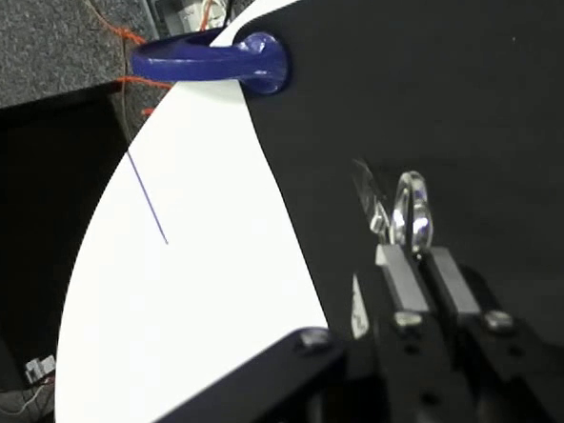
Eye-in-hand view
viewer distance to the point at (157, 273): 43.9 centimeters
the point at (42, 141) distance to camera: 129.3 centimeters
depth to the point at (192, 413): 10.0 centimeters
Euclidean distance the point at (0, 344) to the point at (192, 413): 122.5 centimeters
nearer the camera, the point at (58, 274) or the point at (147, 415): the point at (147, 415)
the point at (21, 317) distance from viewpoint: 122.6 centimeters
